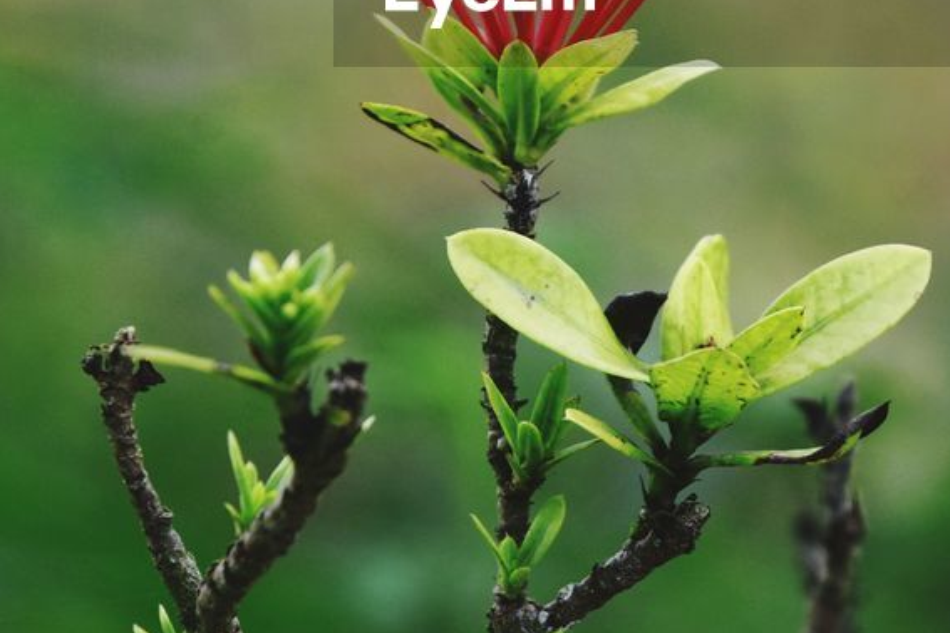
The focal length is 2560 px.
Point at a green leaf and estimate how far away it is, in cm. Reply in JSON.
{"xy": [538, 297], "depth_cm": 26.6}
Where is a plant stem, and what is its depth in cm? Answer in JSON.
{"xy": [503, 367], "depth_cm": 27.5}
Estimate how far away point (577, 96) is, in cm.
27.6
